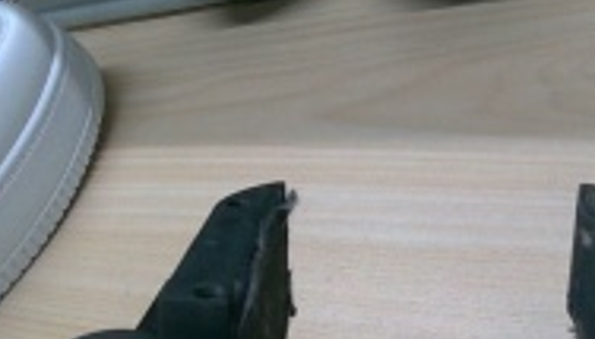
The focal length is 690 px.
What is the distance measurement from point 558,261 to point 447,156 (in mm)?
52

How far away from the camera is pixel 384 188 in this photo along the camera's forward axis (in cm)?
20.3

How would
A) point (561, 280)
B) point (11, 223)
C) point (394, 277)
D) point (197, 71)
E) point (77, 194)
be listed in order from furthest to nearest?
point (197, 71)
point (77, 194)
point (11, 223)
point (394, 277)
point (561, 280)

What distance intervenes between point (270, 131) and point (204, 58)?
7.9cm

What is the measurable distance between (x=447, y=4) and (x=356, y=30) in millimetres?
37

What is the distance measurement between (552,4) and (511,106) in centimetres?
5.0

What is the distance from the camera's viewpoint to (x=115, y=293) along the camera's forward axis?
0.736 feet

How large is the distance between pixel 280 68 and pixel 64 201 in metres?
0.096

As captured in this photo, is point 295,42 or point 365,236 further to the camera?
point 295,42

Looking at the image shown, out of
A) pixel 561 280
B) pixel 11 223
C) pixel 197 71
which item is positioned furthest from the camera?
pixel 197 71

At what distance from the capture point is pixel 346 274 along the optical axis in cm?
18.6

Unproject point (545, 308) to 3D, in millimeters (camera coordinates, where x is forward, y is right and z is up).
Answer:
(151, 57, -32)

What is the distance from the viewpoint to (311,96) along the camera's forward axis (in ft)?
0.833

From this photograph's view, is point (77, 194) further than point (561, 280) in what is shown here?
Yes

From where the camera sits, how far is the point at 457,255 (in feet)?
0.568

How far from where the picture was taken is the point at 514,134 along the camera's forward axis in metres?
0.194

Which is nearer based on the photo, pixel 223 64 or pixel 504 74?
pixel 504 74

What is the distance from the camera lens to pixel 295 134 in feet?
0.791

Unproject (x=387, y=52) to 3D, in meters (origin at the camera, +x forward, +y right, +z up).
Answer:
(0.252, 0.034, 0.043)

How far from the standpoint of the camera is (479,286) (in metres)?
0.163

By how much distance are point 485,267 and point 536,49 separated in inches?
3.38

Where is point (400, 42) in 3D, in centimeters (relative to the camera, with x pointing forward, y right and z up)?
(25.3, 3.9, 4.7)

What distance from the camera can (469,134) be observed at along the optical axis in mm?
202
